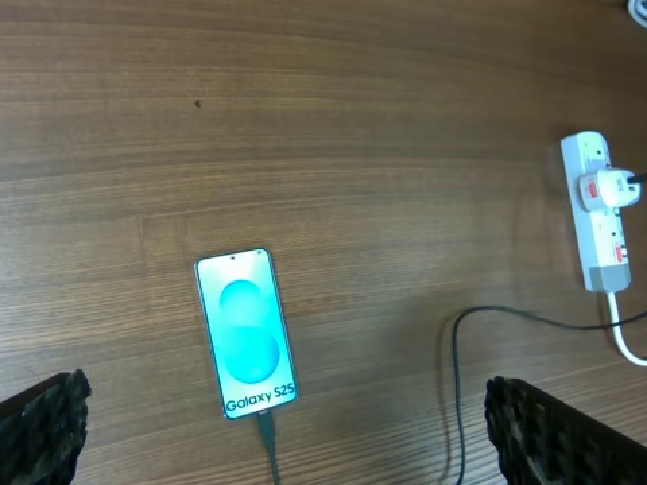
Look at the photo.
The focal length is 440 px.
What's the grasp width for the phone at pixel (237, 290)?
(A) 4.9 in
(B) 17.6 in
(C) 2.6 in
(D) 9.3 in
C
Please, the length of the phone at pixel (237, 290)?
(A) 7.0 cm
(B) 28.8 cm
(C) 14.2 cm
C
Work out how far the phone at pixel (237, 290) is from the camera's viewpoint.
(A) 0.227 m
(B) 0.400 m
B
